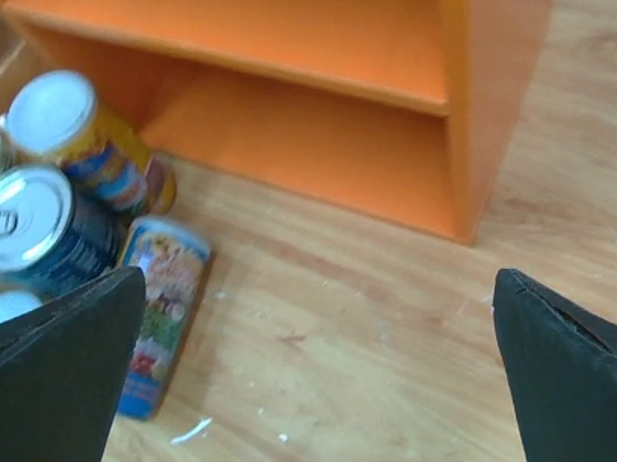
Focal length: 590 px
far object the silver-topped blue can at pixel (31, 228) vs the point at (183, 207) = point at (183, 207)
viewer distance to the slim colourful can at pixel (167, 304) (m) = 0.450
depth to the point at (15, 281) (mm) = 439
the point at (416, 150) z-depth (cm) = 48.8
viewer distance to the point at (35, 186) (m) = 0.445
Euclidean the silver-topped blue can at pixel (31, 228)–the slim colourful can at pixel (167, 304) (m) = 0.110
